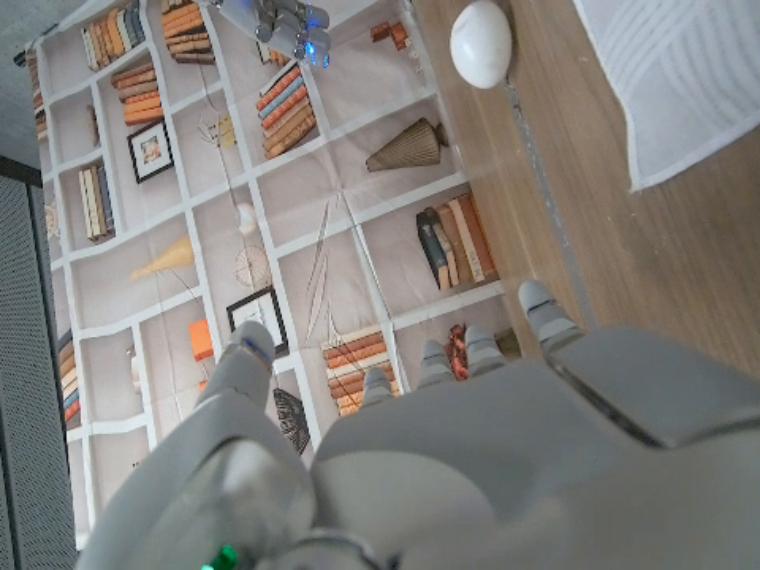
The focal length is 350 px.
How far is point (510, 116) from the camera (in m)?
0.319
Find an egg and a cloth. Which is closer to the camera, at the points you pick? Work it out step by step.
Egg: pixel (480, 32), depth ≈ 26.3 cm
Cloth: pixel (710, 62), depth ≈ 12.1 cm
Depths: 12.1 < 26.3
Answer: cloth
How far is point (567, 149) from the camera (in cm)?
23.8
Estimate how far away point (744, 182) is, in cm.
12.4
